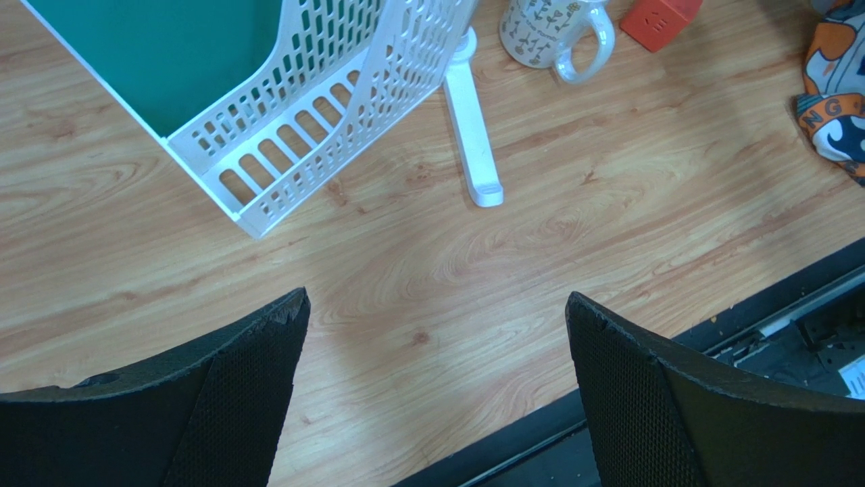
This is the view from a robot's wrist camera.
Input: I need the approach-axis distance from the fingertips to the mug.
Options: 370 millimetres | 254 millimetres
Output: 370 millimetres
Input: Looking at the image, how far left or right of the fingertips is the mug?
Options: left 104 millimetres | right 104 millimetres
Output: right 104 millimetres
